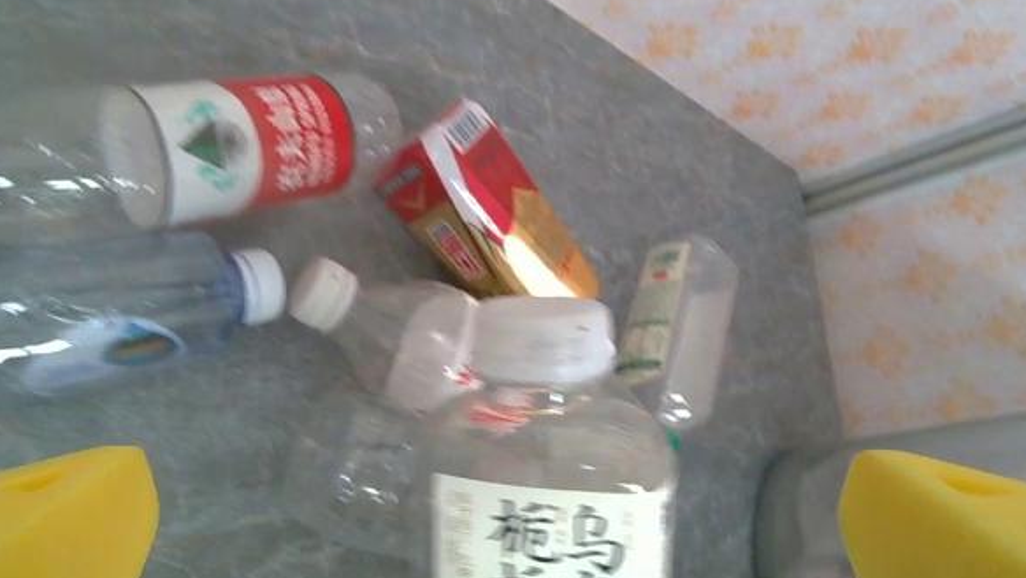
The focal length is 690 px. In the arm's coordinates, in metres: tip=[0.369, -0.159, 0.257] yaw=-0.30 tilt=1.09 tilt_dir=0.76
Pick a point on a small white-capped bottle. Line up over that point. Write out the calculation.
Small white-capped bottle: at (392, 339)
Spot straight below the gripper: (59, 524)
Gap right in the picture: about 0.112 m
Gap up in the picture: about 0.081 m
Picture right, in the arm's axes = (cos(yaw), sin(yaw)) = (cos(-0.30), sin(-0.30)) = (0.955, -0.296)
Picture up, in the arm's axes = (-sin(yaw), cos(yaw)) = (0.296, 0.955)
Move = gap right * picture right + gap up * picture up = 0.112 * (0.955, -0.296) + 0.081 * (0.296, 0.955) = (0.131, 0.044) m
Target = tip + move = (0.369, -0.159) + (0.131, 0.044) = (0.500, -0.115) m
Length of the move = sqrt(0.131^2 + 0.044^2) = 0.138 m
Lined up already (within 0.02 m)? 0.138 >= 0.02, so no
